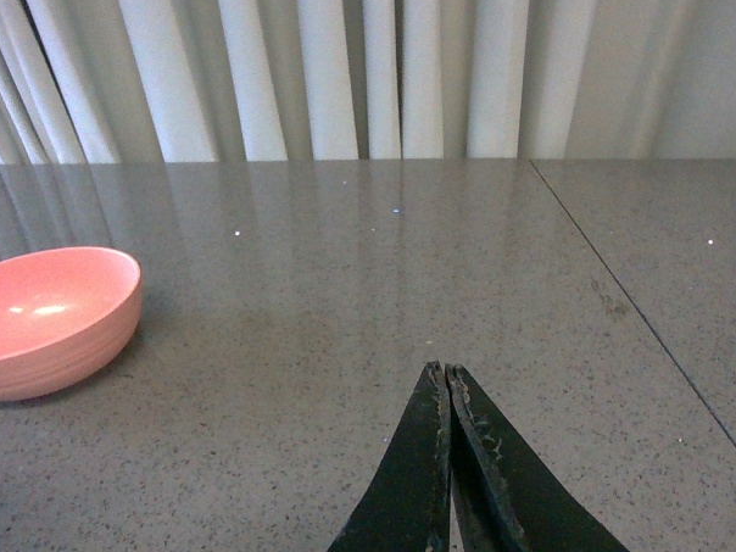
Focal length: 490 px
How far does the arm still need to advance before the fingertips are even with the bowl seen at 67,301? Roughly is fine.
242 mm
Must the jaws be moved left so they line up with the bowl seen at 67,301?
yes
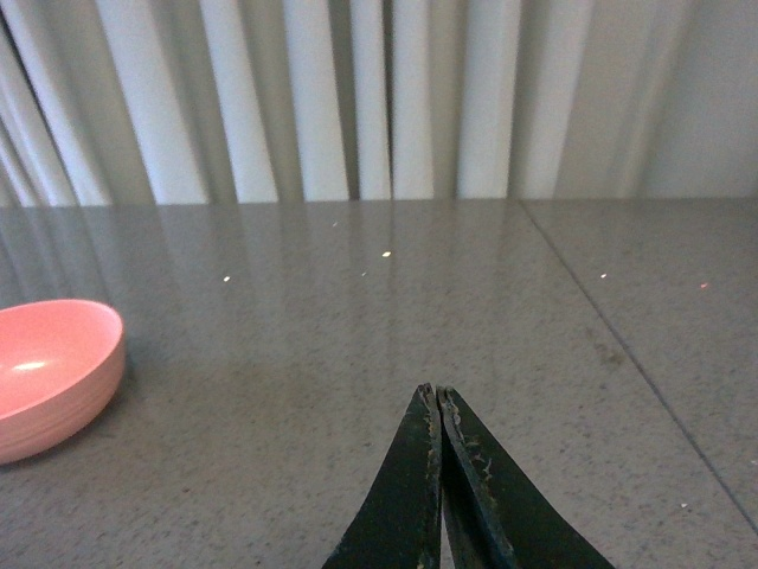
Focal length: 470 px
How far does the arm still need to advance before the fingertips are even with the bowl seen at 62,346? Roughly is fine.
220 mm
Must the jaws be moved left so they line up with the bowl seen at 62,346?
yes
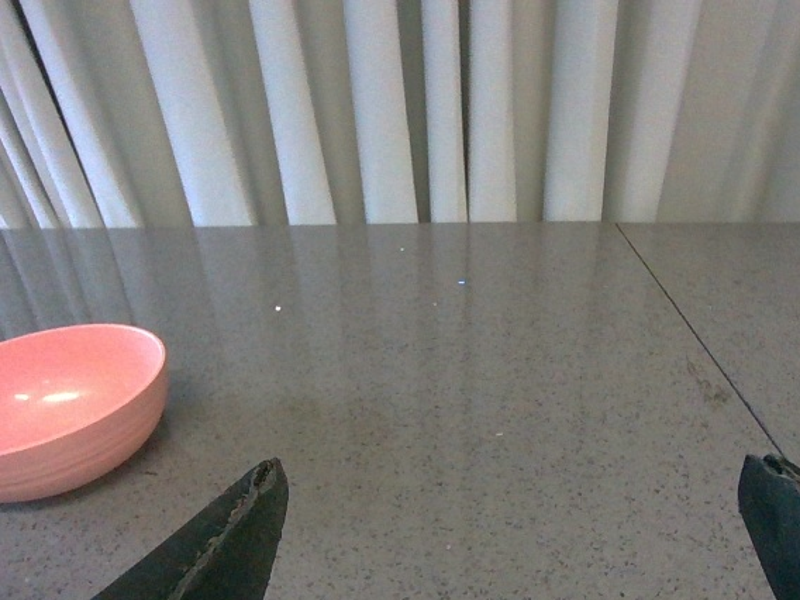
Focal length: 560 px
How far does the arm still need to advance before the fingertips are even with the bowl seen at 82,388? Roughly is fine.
241 mm
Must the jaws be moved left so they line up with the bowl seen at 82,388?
yes
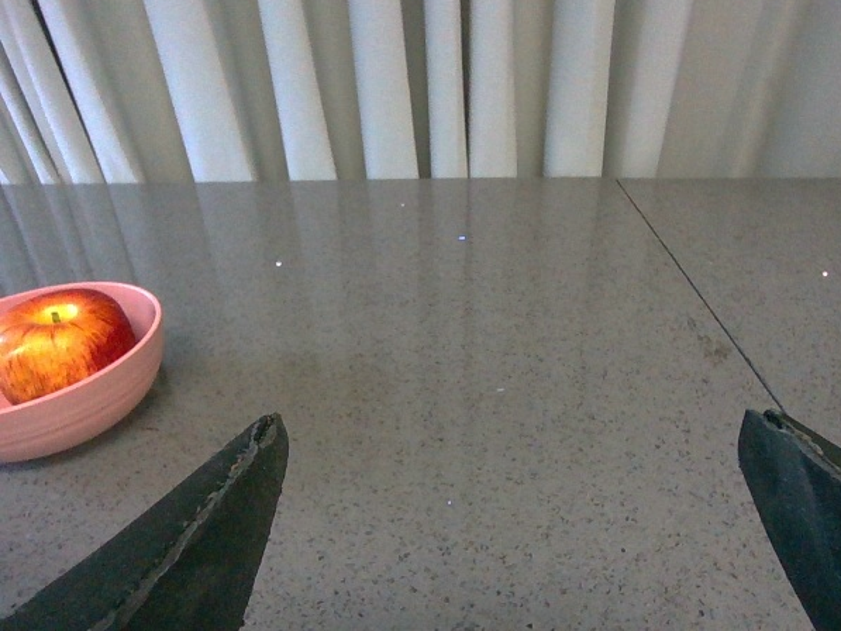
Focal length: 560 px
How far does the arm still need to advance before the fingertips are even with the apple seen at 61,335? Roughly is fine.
187 mm
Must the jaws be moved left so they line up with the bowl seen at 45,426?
yes
